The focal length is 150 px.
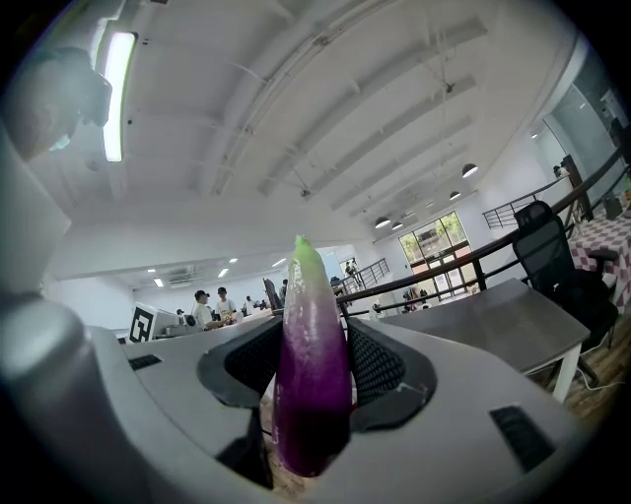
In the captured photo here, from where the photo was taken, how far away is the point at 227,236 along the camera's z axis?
247.4 cm

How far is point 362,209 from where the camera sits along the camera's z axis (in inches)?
247.10

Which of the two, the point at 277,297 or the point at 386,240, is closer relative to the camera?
the point at 277,297

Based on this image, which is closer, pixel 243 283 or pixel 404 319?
pixel 404 319

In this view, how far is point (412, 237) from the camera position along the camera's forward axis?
728.3 cm

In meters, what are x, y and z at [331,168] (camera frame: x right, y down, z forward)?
(0.436, -2.128, 3.785)

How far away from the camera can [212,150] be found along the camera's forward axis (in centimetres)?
175.3

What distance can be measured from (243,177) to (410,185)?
6.273 metres

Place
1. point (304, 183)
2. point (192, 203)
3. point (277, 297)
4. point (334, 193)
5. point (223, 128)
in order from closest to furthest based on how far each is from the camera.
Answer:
1. point (223, 128)
2. point (192, 203)
3. point (277, 297)
4. point (304, 183)
5. point (334, 193)

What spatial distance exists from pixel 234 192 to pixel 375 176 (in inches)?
170.78

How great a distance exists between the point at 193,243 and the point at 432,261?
32.209ft

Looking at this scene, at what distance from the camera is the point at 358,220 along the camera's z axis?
7250 mm

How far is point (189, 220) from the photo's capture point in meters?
2.043

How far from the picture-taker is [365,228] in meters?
7.501

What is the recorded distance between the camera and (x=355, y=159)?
11.322 feet

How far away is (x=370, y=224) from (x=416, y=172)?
12.064 feet

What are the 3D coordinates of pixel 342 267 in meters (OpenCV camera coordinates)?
(1.187, 0.939, 6.467)

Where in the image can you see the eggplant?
(311, 374)
